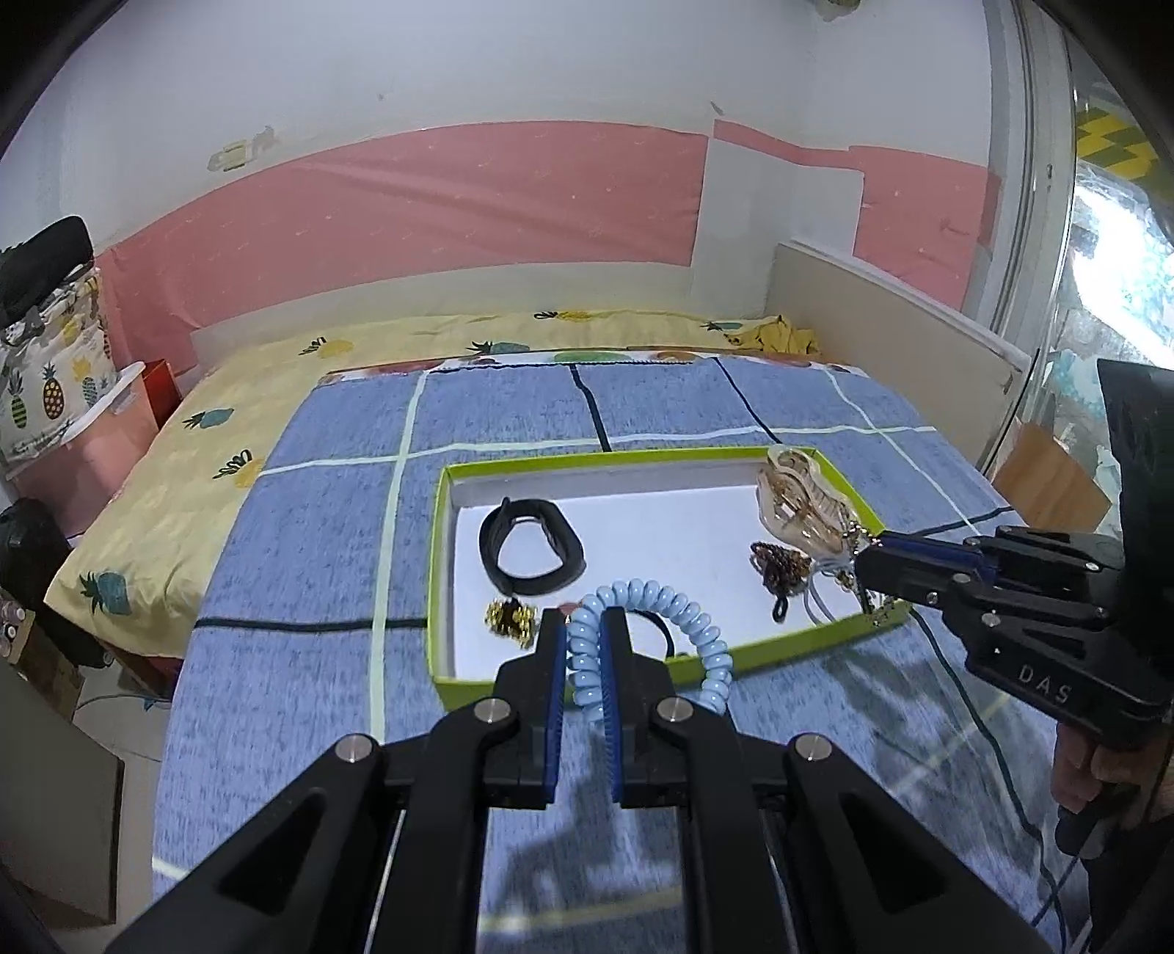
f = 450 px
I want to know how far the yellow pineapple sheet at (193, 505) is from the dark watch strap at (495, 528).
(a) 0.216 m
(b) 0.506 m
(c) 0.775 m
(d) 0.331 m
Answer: c
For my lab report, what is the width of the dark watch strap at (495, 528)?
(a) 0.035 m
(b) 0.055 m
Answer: b
